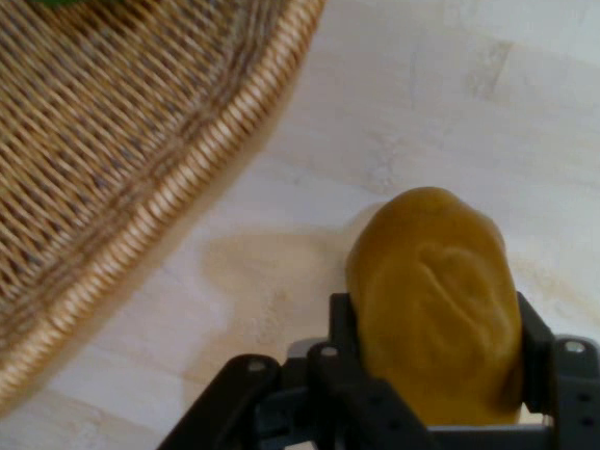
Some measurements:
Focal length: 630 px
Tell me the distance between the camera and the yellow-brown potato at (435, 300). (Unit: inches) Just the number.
6.2
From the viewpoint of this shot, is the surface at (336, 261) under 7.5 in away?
no
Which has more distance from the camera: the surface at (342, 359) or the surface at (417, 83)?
surface at (417, 83)
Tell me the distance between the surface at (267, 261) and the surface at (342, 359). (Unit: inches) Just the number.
5.0
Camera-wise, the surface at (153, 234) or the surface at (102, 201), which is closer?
surface at (153, 234)
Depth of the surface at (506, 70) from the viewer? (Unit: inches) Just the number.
9.7
